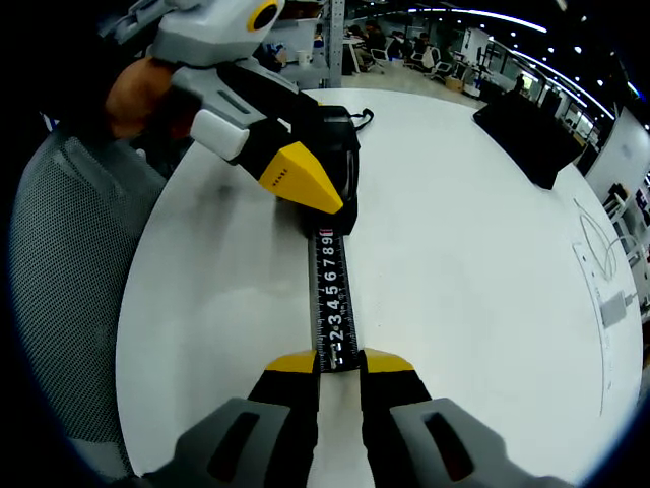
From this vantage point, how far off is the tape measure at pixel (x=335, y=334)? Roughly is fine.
Close to 12 cm.
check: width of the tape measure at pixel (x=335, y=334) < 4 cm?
yes
